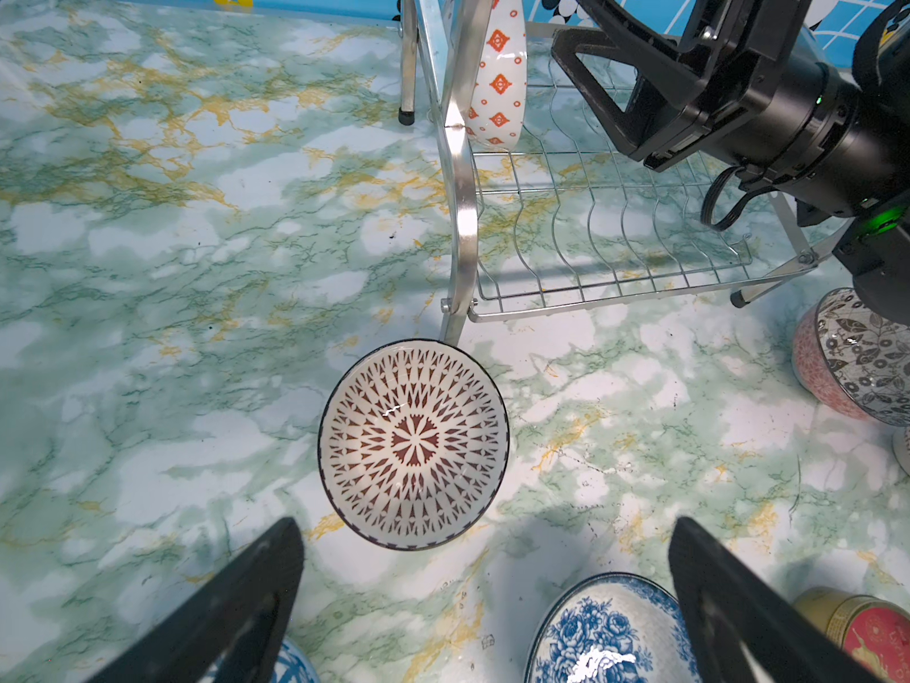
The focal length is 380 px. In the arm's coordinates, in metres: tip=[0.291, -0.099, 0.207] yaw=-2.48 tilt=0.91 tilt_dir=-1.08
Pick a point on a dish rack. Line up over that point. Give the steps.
Dish rack: at (576, 229)
Going straight down, the gripper lands at: (421, 516)
Error right in the picture ≈ 0.144 m
Error up in the picture ≈ 0.245 m
Picture right, in the arm's axes = (cos(yaw), sin(yaw)) = (cos(-2.48), sin(-2.48)) = (-0.789, -0.614)
Picture up, in the arm's axes = (-sin(yaw), cos(yaw)) = (0.614, -0.789)
Move = error right * picture right + error up * picture up = 0.144 * (-0.789, -0.614) + 0.245 * (0.614, -0.789) = (0.037, -0.282) m
New position = tip + move = (0.291, -0.099) + (0.037, -0.282) = (0.328, -0.381) m
Distance to move = sqrt(0.037^2 + (-0.282)^2) = 0.284 m
Lined up to begin with (within 0.02 m)? 0.284 >= 0.02, so no
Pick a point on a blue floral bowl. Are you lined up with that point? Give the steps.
Blue floral bowl: at (610, 636)
Going straight down, the gripper lands at: (421, 516)
Error right in the picture ≈ 0.134 m
Error up in the picture ≈ -0.071 m
Picture right, in the arm's axes = (cos(yaw), sin(yaw)) = (cos(-2.48), sin(-2.48)) = (-0.789, -0.614)
Picture up, in the arm's axes = (-sin(yaw), cos(yaw)) = (0.614, -0.789)
Move = error right * picture right + error up * picture up = 0.134 * (-0.789, -0.614) + (-0.071) * (0.614, -0.789) = (-0.149, -0.026) m
New position = tip + move = (0.291, -0.099) + (-0.149, -0.026) = (0.142, -0.125) m
Distance to move = sqrt((-0.149)^2 + (-0.026)^2) = 0.151 m
Lined up (within 0.02 m)? 0.151 >= 0.02, so no
